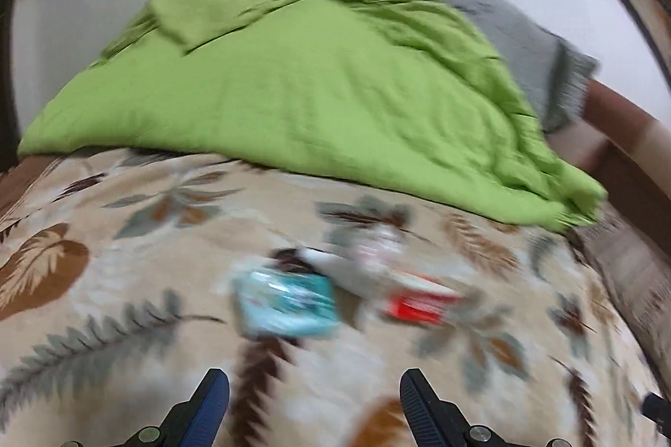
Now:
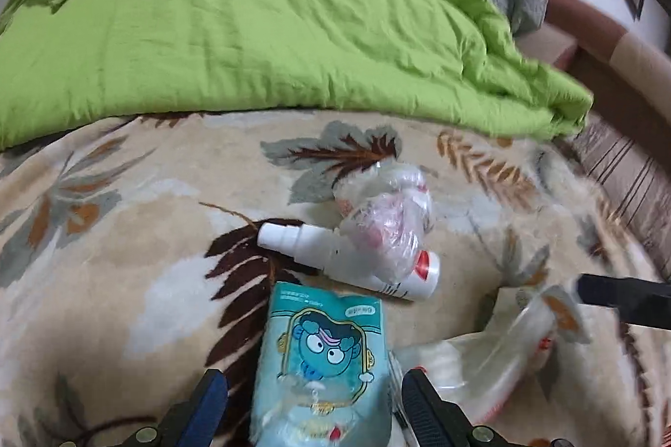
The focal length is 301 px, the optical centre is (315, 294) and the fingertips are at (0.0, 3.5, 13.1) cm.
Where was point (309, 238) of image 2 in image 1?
[327, 258]
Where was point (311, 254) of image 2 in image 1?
[327, 268]
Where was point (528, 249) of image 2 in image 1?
[488, 305]
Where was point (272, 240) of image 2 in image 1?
[307, 256]
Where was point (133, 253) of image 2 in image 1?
[225, 243]
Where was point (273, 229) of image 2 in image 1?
[309, 251]
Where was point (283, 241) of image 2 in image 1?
[312, 257]
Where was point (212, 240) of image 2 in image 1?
[272, 250]
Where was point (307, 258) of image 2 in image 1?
[324, 269]
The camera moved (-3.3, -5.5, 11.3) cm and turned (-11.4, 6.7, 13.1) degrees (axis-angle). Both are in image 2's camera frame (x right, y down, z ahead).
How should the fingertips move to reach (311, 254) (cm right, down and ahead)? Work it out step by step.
Match in image 1: (327, 268)
Lens distortion: small
Corrected for the turn = (327, 268) rotated by (11.4, -6.7, -13.1) degrees = (278, 208)
Shift in y = 208 − 254 = -46 px
Pixels from centre = 208 − 294 = -86 px
Depth = (focal length × move down − pixels from centre × move ahead) / shift = (301 × (-5.5) − (-86) × 11.3) / (-46) = (-1655.5 − (-971.8)) / (-46) = -683.7 / (-46) = 14.9 cm
Right of the camera = (x − centre x) × depth / focal length = (311 − 315) × 14.9 / 301 = -0.2 cm
Down from the camera = (y − centre y) × depth / focal length = (254 − 294) × 14.9 / 301 = -2.0 cm
From the fingertips = (right, down, depth) − fingertips = (-0.2, -2.0, 14.9) − (0.0, 3.5, 13.1) = (-0.2, -5.5, 1.8) cm
Between the fingers? no
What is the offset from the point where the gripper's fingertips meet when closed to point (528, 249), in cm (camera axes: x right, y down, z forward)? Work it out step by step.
Match in image 1: (488, 305)
Lens distortion: too large to triangulate
Depth by eye ≈ 22.3 cm
Right of the camera ≈ 19.5 cm
Down from the camera ≈ -4.1 cm
From the fingertips = (right, down, depth) − fingertips = (19.5, -4.1, 22.3) − (0.0, 3.5, 13.1) = (19.5, -7.6, 9.2) cm
Between the fingers? no
